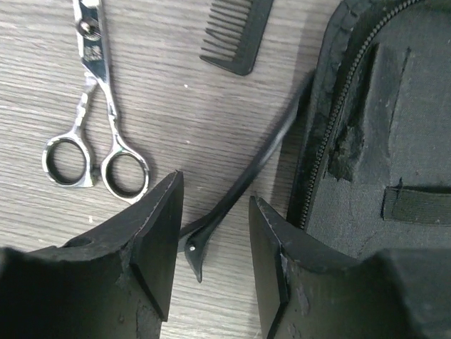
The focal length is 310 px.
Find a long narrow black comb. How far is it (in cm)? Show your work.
Pixel: (239, 14)
Opposite edges: (208, 21), (262, 37)
Size in pixels = sqrt((262 - 208)^2 + (37 - 21)^2) = 56 px
Real size ≈ 2.5 cm
Depth = focal length * real size / size in pixels = 310 * 2.5 / 56 = 13.8 cm
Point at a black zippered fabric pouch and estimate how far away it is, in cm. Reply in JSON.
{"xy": [407, 182], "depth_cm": 13.6}
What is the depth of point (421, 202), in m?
0.137
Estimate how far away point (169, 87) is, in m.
0.144
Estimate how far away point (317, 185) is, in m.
0.135
